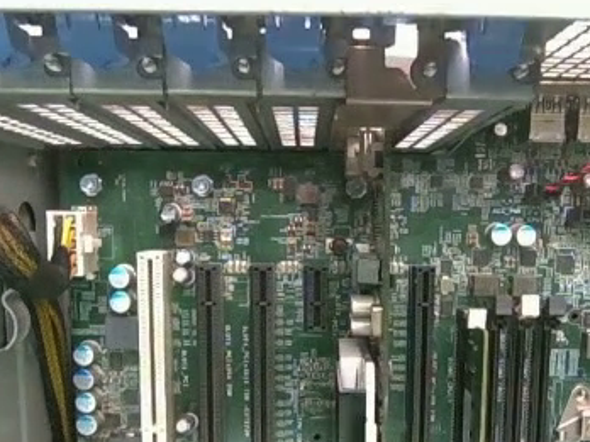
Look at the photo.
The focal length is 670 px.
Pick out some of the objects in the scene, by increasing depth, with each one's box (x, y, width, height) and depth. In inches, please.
- blue plastic clip: [56, 12, 75, 57], 5.2 in
- blue plastic clip: [161, 15, 68, 58], 5.2 in
- blue plastic clip: [264, 15, 62, 58], 5.3 in
- blue plastic clip: [466, 19, 61, 59], 5.3 in
- black RAM slot: [302, 266, 27, 66], 10.0 in

